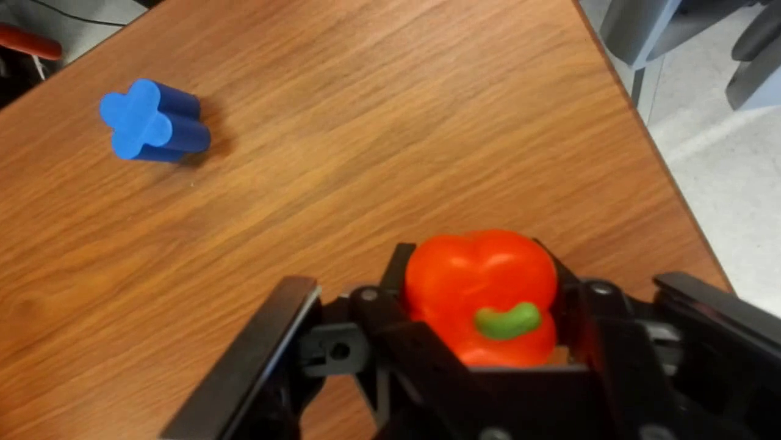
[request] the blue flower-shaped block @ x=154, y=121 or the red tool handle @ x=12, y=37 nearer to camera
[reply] It looks like the blue flower-shaped block is nearer.
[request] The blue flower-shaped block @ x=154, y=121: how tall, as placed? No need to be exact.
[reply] It stands 0.04 meters high.
